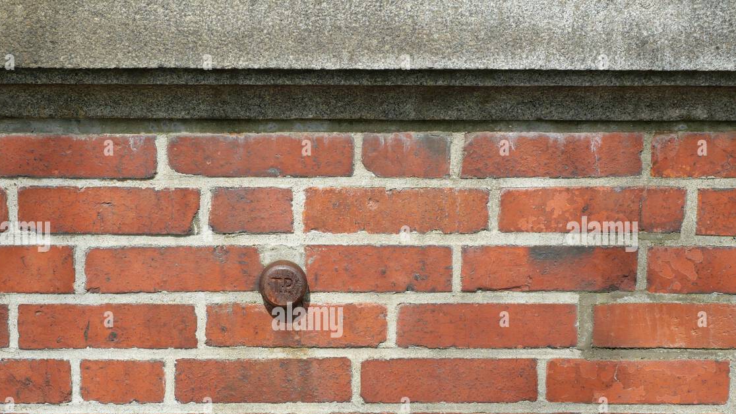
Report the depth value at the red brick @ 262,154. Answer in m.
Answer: 1.303
